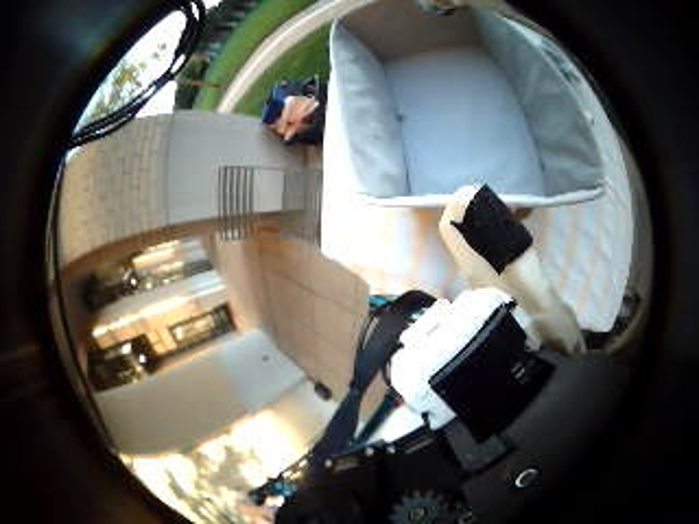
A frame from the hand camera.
In camera coordinates, the spot at pixel (256, 352) has a depth of 3.0 m.
Relative to the camera, the spot at pixel (324, 400) sits at a depth of 2.2 m.
The depth of the spot at pixel (285, 263) is 2.1 m.
